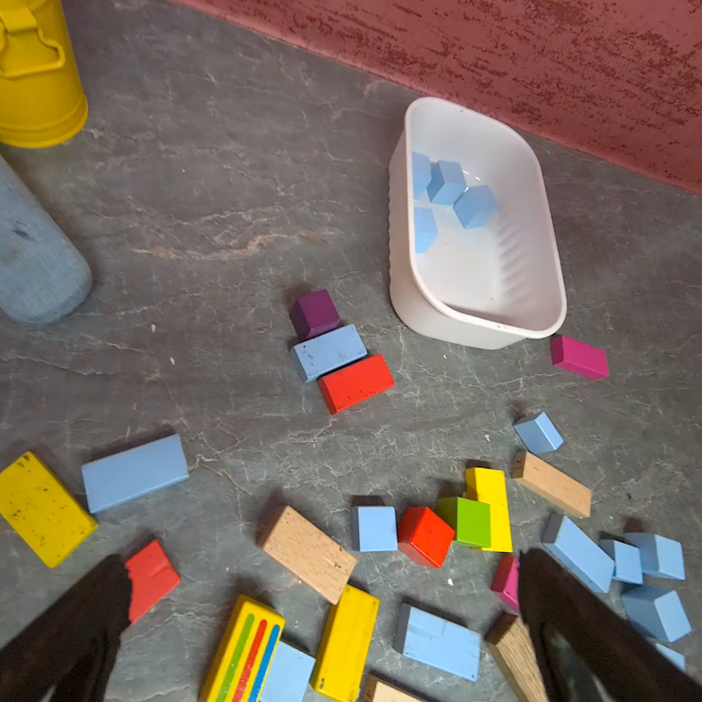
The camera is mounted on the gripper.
Which of the two, the white tub at (x=478, y=293) or the blue block at (x=131, y=474), is closer to the gripper's fingertips right now?
the blue block

Tell me which is farther from the gripper's fingertips, the striped block at (x=241, y=666) or the blue-grey block at (x=568, y=544).
the blue-grey block

